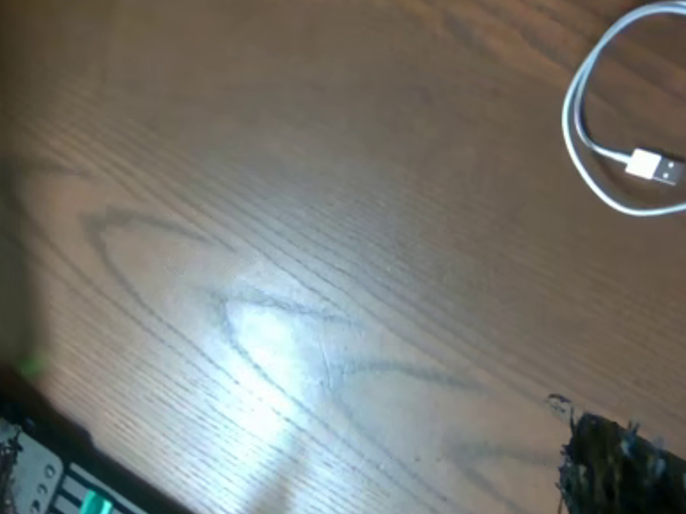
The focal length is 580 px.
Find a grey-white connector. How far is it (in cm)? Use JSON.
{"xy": [649, 163], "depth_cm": 31.4}
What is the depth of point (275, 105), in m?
0.375
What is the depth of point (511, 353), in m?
0.354
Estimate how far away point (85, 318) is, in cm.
44.5
